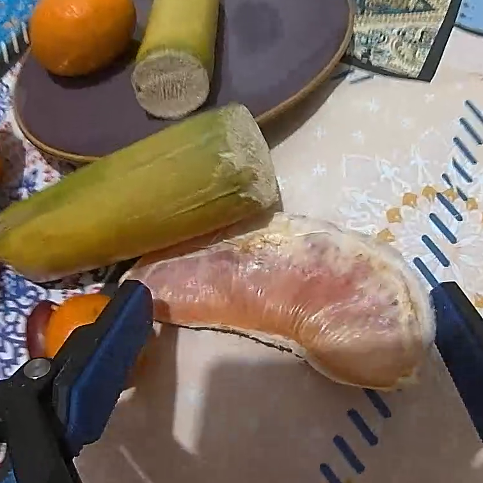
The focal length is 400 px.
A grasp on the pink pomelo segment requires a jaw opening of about 4.0cm.
